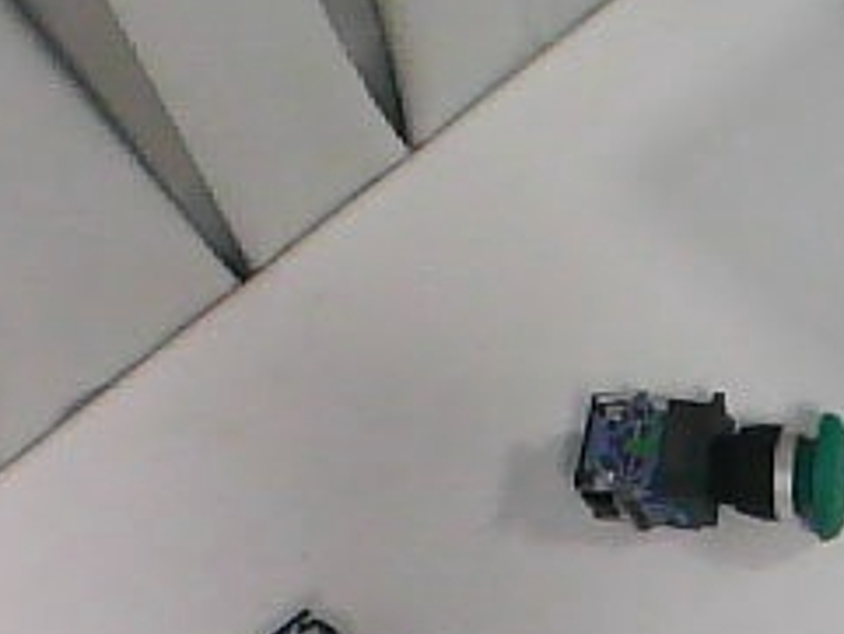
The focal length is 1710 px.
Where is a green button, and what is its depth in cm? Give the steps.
Location: (821, 457)
Edge pixels: (821, 418), (821, 537)
Apparent size = 537 - 418 = 119 px
Real size: about 3.5 cm
Depth = focal length * real size / apparent size = 1710 * 3.5 / 119 = 50.3 cm
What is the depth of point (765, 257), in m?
0.575
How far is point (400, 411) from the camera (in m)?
0.590
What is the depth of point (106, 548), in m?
0.597
